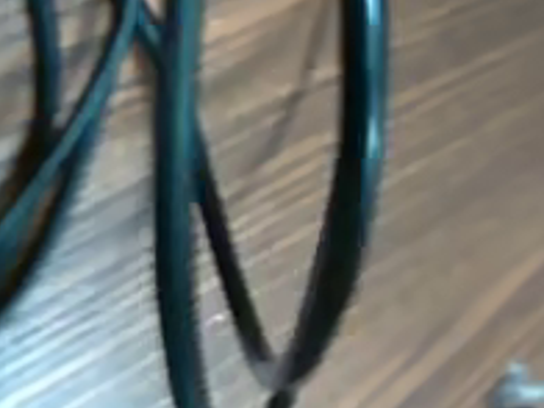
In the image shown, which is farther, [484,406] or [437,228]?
[484,406]

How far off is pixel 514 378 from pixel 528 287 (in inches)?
1.26

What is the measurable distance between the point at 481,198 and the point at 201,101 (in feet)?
0.350

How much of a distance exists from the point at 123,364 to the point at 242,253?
39mm

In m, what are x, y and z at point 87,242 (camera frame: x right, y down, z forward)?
(-0.041, 0.008, 0.198)

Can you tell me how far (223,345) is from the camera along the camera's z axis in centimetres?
23.0

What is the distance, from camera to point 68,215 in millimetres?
191

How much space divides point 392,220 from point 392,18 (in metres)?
0.056

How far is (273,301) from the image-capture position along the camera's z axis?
23.6 cm

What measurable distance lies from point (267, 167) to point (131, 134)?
1.56 inches

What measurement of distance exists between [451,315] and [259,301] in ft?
0.243

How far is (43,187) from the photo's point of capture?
0.181 m

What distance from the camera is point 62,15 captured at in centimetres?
17.9

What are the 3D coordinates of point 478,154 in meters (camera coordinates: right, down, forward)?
(0.059, -0.015, 0.267)

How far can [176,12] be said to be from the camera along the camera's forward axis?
7.56 inches

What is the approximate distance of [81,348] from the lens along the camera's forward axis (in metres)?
0.205

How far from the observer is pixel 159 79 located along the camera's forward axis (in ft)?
0.639

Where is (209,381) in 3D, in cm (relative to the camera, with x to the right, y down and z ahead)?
(-1.6, 4.4, 23.1)

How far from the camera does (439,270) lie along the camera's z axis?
0.272 m
